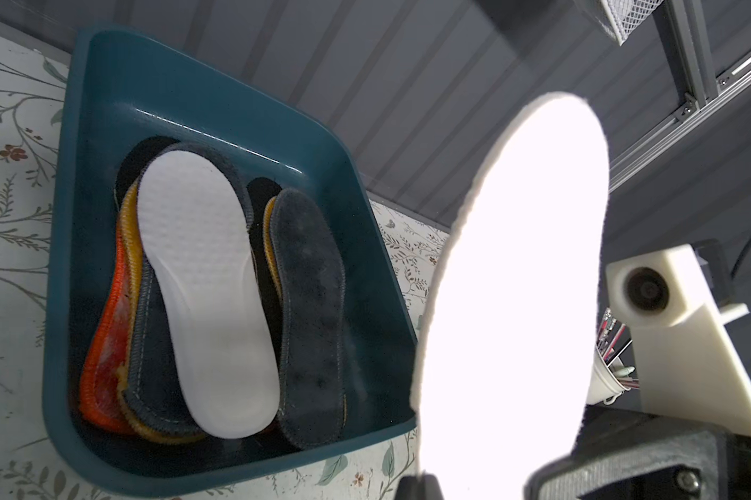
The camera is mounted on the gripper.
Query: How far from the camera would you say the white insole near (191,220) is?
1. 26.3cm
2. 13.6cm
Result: 1
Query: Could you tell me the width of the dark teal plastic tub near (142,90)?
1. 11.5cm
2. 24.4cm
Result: 2
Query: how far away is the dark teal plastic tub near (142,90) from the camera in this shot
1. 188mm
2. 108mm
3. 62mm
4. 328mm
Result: 4
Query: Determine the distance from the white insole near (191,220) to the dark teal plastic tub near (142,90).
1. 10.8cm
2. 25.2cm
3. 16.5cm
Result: 3
